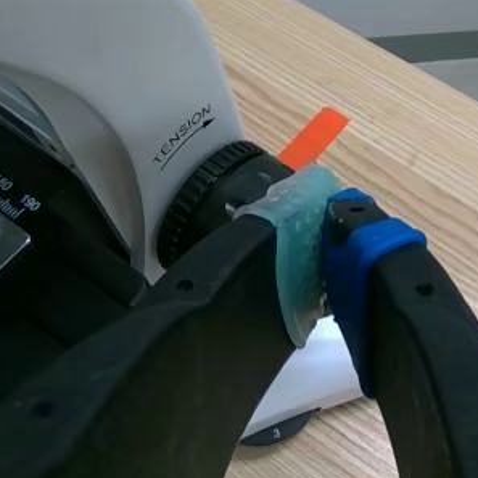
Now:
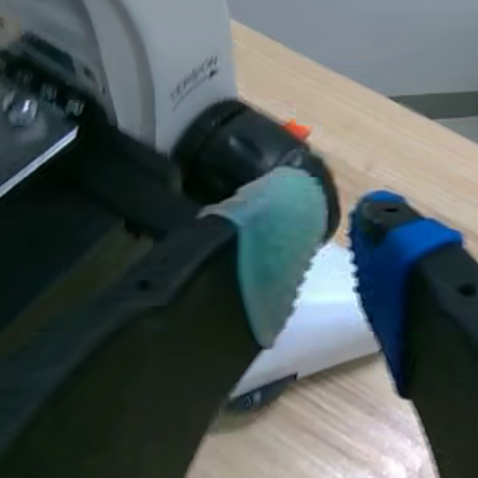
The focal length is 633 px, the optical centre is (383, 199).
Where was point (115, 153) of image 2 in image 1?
[76, 264]
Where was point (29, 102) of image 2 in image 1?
out of view
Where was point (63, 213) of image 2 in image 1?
[13, 346]
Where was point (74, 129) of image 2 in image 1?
[31, 234]
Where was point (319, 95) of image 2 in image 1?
[362, 76]
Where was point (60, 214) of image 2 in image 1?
[9, 349]
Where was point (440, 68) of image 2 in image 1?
out of view
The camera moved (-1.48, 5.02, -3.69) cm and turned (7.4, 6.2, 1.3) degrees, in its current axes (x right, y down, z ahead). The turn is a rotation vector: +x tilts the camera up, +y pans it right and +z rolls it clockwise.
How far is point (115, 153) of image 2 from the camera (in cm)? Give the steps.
Same point in image 1: (76, 264)
Lens distortion: small
Without the rotation = (76, 264) rotated by (-7.4, -6.2, -1.3) degrees = (-20, 364)
Disparity in y = 364 - 153 = 211 px
Pixels from centre = 364 - 199 = 165 px
Depth = (focal length · move down - pixels from centre · move ahead) / disparity = (633 · 5.02 - 165 · (-3.69)) / 211 = (3177.66 - (-608.85)) / 211 = 3786.51 / 211 = 17.9 cm
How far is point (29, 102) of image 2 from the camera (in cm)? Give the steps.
Same point in image 1: out of view, so can't triangulate
Depth ≈ 17.9 cm
